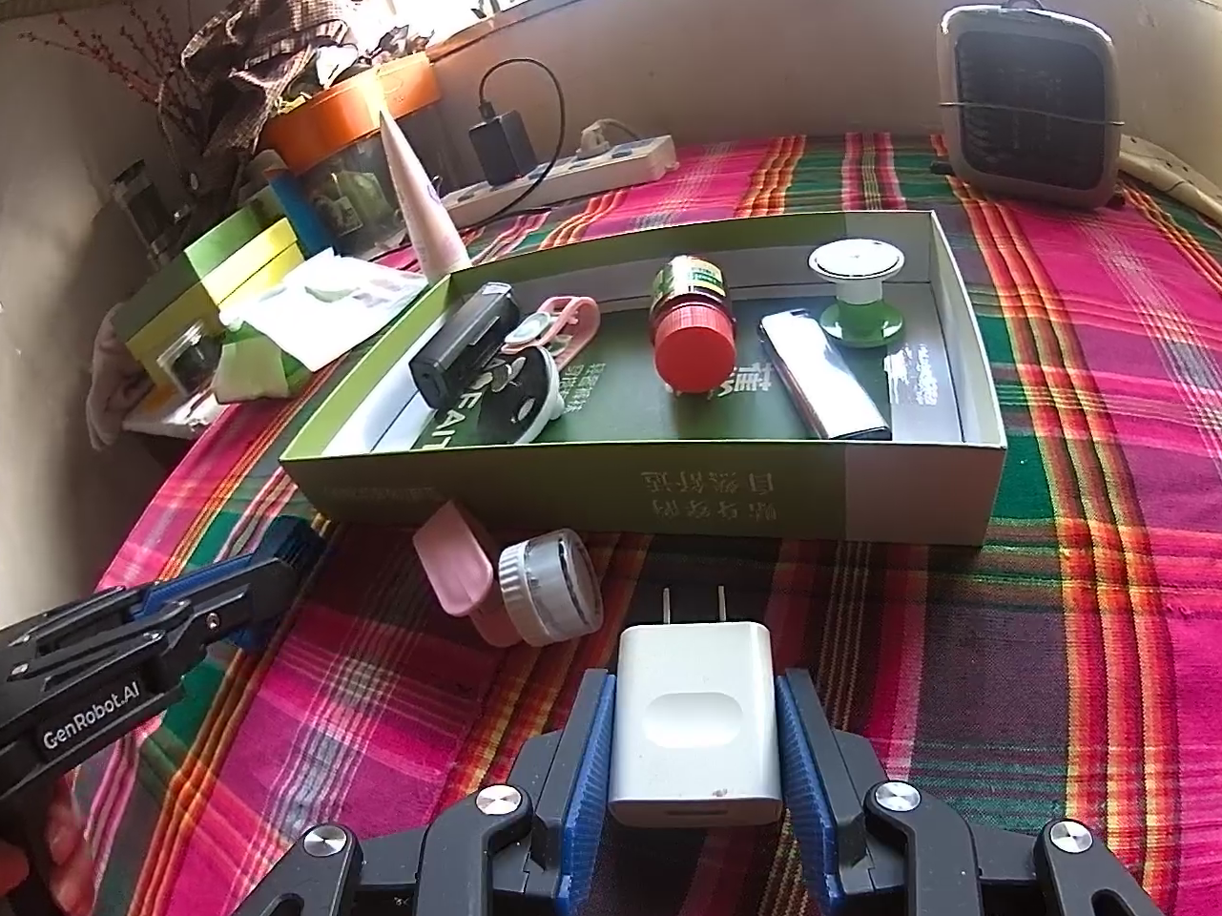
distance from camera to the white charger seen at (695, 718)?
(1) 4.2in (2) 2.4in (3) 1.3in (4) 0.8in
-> (1) 4.2in
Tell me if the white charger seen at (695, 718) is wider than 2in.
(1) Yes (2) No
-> (2) No
